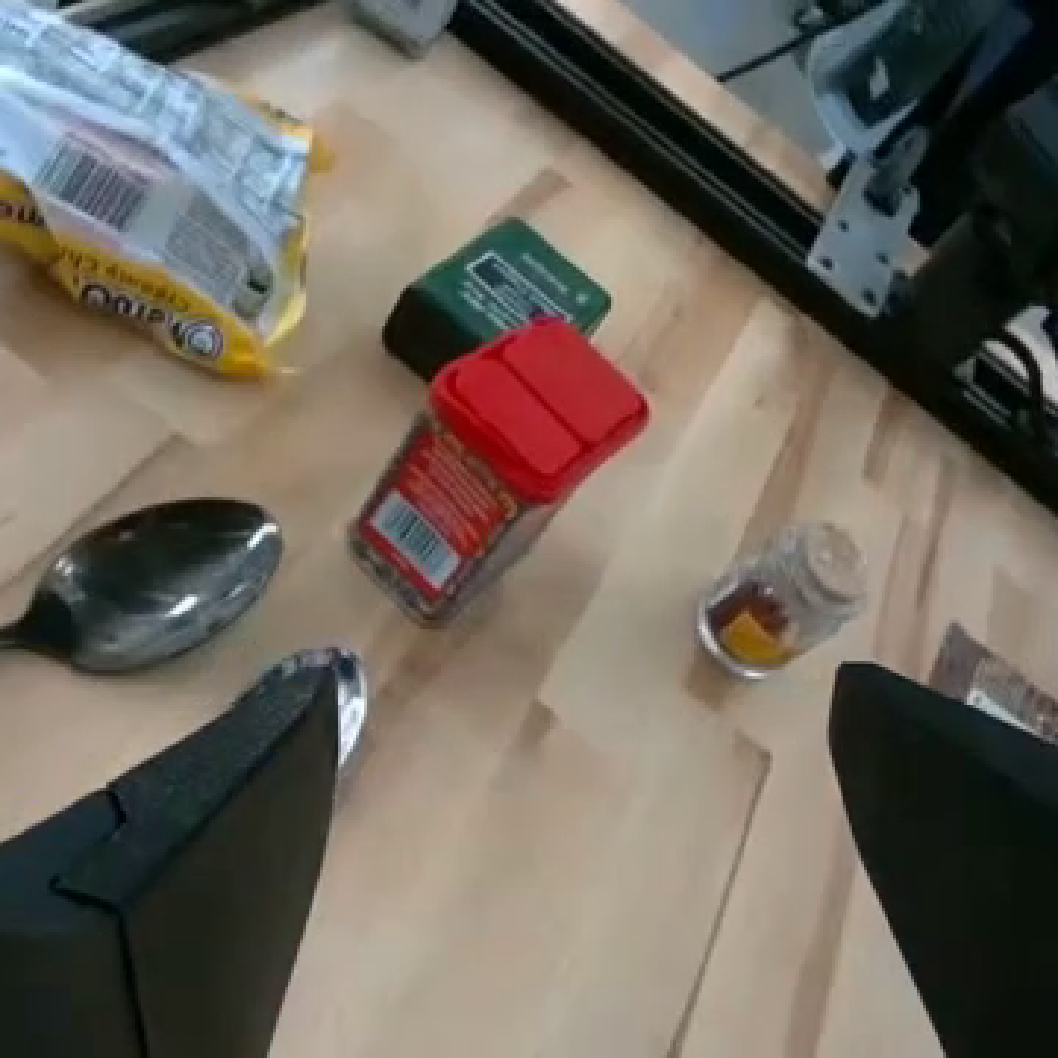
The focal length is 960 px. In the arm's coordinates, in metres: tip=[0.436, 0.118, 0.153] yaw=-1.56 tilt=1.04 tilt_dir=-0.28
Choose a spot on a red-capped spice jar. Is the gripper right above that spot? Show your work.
Red-capped spice jar: pixel (480, 468)
Going straight down, the gripper lands at: (246, 982)
Error right in the picture ≈ 0.029 m
Error up in the picture ≈ 0.121 m
Picture right, in the arm's axes = (cos(yaw), sin(yaw)) = (cos(-1.56), sin(-1.56)) = (0.011, -1.000)
Picture up, in the arm's axes = (-sin(yaw), cos(yaw)) = (1.000, 0.011)
Move = error right × picture right + error up × picture up = 0.029 × (0.011, -1.000) + 0.121 × (1.000, 0.011) = (0.121, -0.028) m
New position = tip + move = (0.436, 0.118) + (0.121, -0.028) = (0.557, 0.090) m
Length of the move = √(0.121² + (-0.028)²) = 0.124 m
Lined up (within 0.02 m)? 0.124 ≥ 0.02, so no
